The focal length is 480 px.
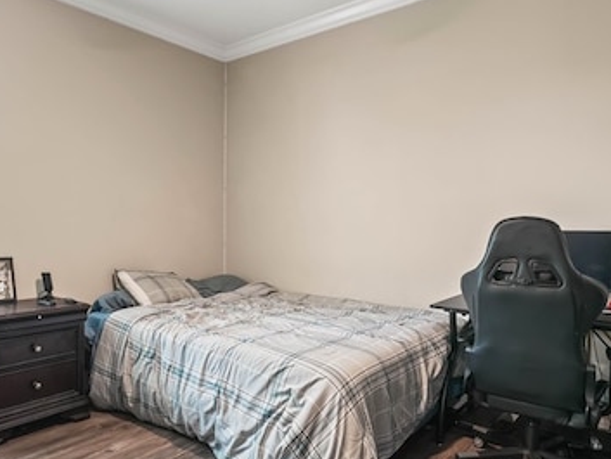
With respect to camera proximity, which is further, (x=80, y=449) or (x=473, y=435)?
(x=473, y=435)

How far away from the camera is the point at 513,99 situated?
10.6 feet

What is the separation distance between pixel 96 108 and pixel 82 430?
2184mm

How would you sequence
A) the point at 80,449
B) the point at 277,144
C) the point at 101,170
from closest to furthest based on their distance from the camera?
the point at 80,449
the point at 101,170
the point at 277,144

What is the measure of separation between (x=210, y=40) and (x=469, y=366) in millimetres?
3382

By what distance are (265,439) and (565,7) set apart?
2.91m

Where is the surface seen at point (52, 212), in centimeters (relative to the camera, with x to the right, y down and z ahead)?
(-173, -12, 306)

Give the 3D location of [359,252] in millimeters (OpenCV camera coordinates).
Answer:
(369, 169, 3798)

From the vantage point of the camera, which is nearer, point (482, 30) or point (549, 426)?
point (549, 426)

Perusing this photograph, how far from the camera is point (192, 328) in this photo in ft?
8.78

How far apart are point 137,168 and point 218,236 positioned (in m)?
1.11

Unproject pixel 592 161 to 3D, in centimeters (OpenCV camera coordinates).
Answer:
(156, -38, 301)

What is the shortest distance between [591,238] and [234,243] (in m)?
2.72

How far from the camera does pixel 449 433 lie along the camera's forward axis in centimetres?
294

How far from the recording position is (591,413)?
2.20 metres

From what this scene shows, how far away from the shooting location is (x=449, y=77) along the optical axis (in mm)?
3425

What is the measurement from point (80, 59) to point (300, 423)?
2826mm

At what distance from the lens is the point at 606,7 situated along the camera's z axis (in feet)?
9.75

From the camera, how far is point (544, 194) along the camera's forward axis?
314 cm

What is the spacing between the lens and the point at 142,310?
300 centimetres

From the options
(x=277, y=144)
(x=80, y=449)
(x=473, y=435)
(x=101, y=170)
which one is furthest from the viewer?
(x=277, y=144)

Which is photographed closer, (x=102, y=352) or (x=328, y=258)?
(x=102, y=352)

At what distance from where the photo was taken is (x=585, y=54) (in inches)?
119
